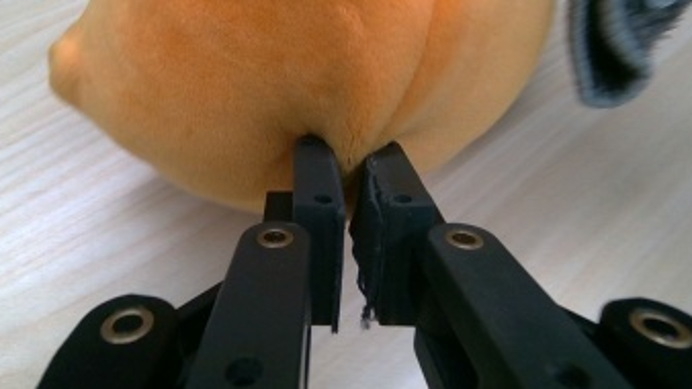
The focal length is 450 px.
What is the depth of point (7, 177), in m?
0.166
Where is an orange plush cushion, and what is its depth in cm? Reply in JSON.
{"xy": [336, 19], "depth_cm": 10.4}
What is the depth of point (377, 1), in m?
0.103
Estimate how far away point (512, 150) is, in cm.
20.0
